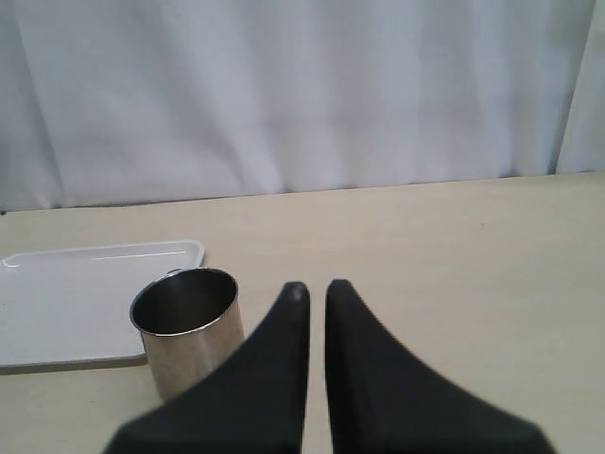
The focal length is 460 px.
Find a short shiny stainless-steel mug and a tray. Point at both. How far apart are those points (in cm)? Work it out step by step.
Short shiny stainless-steel mug: pixel (185, 314), depth ≈ 40.9 cm
Tray: pixel (66, 300), depth ≈ 51.4 cm
Offset in the image plane ≈ 15.6 cm
Depth offset = 51.4 − 40.9 = 10.5 cm
Straight-line distance = √(offset in the image plane² + depth offset²) = √(15.6² + 10.5²) = 18.8 cm
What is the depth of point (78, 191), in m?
0.737
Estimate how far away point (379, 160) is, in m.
0.696
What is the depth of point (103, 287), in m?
0.530
